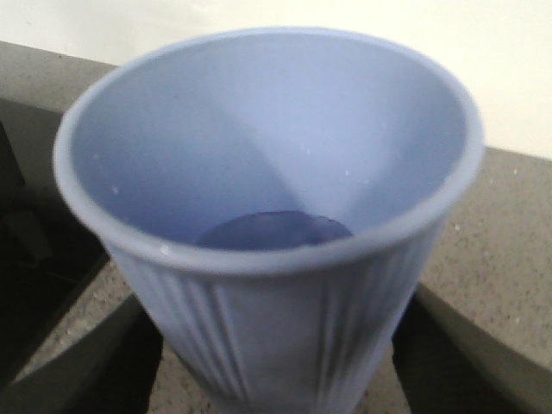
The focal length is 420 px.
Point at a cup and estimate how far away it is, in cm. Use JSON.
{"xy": [338, 125], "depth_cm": 12.5}
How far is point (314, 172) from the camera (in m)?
0.135
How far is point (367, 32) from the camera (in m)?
0.350
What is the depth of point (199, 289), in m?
0.065
